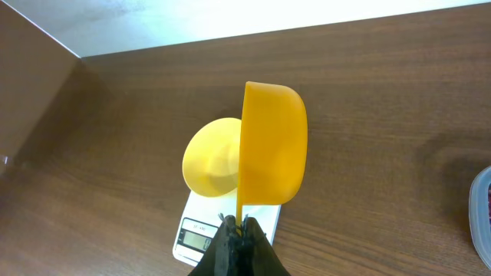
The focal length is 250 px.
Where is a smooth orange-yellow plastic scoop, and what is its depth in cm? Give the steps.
Location: (273, 129)
Opposite edges: (269, 204), (277, 85)
Span in pixels = sqrt((277 - 269)^2 + (204 - 85)^2) = 119 px
Physical span: about 5.2 cm
Distance from the camera = focal length * physical span / span in pixels = 250 * 5.2 / 119 = 10.9 cm
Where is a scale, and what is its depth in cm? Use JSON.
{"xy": [200, 222], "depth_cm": 38.1}
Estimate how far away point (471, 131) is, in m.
0.310
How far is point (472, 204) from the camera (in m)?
0.226
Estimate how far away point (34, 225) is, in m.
0.582
